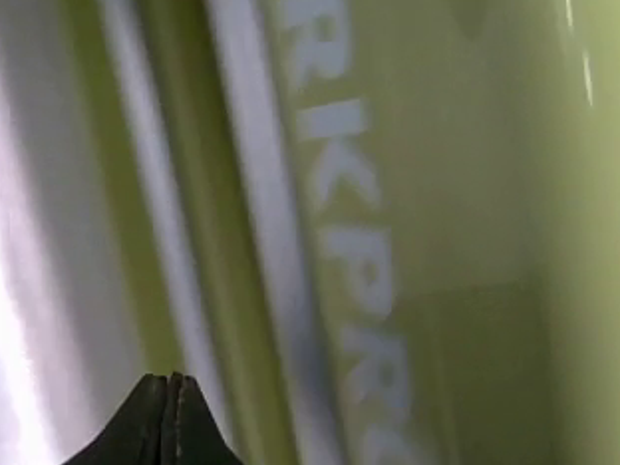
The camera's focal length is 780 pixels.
Q1. Is it the point at (334, 362) or the point at (609, 396) that's farther from the camera? Tell me briefly.
A1. Looks like the point at (334, 362).

Q2. Let me know the depth of the point at (382, 380). Tell me briefly.
A2. Close to 11.7 centimetres.

Q3. If I'm looking through this camera, how far away is the point at (36, 279)? Tell me briefly.
A3. 24.6 centimetres.

Q4. Need the closer of the point at (346, 221) and the point at (519, 64) to the camera. Answer in a sentence.
A4. I'd say the point at (519, 64).

Q5. distance between the point at (382, 380) and the point at (346, 221)? Tell me briefly.
A5. approx 2.4 centimetres

Q6. How far does the point at (193, 406) lie from the point of view of this shot? Tell me briefly.
A6. Close to 12.3 centimetres.

Q7. How far are the point at (334, 362) and the point at (36, 279) from each other? Answer in a sentence.
A7. I get 14.9 centimetres.

Q8. How far is the point at (609, 396) located from the point at (193, 406)? Tell me briefly.
A8. Estimated: 6.4 centimetres.

